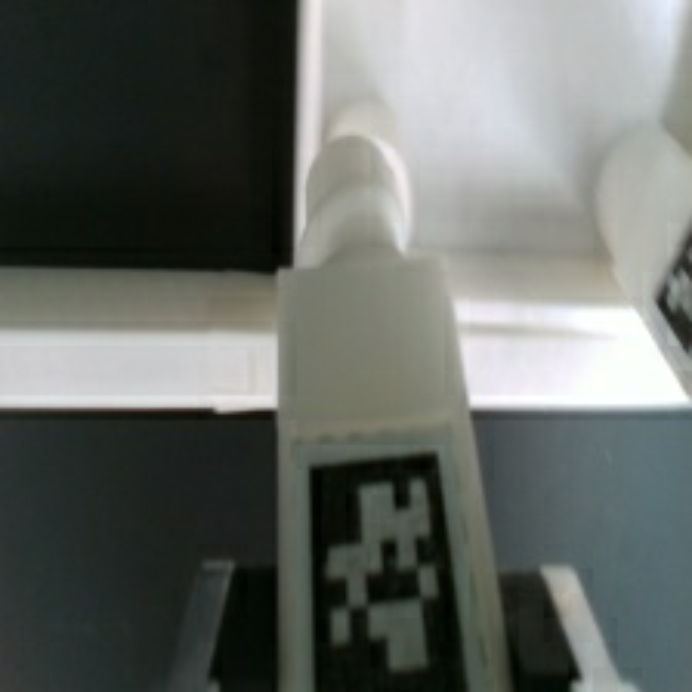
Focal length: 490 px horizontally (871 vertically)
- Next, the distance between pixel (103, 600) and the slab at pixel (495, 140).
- It comes to 240 mm.
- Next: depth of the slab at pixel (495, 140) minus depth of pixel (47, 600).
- Roughly -69 mm.
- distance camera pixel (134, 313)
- Roughly 195 mm from the viewpoint.
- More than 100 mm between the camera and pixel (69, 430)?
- Yes.
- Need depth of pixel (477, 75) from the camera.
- About 189 mm from the camera.
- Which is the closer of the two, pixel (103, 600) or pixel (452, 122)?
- Pixel (452, 122) is closer.
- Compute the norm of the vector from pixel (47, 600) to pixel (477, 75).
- approx 265 mm
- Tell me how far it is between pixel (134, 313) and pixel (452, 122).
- Best guess: 134 mm.
